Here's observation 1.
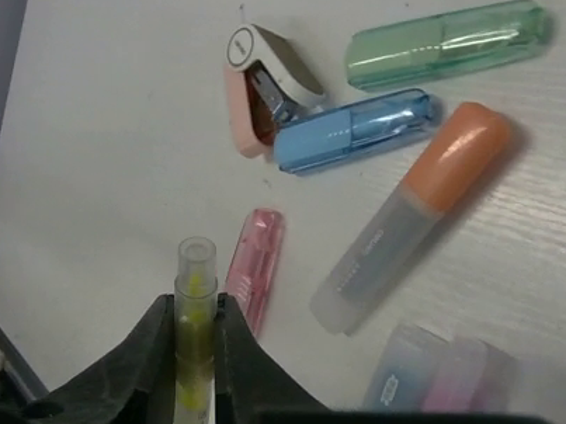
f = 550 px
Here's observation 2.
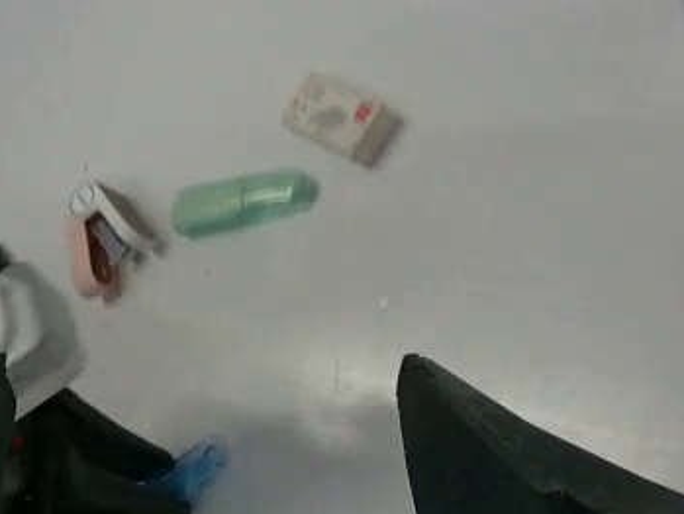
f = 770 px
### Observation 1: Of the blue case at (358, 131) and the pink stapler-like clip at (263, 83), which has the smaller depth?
The blue case

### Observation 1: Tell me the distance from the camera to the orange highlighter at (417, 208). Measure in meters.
About 0.225 m

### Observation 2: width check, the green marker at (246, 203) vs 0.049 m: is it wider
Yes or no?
No

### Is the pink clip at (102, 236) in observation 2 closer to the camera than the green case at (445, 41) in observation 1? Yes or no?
No

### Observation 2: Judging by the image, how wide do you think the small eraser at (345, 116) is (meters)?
About 0.032 m

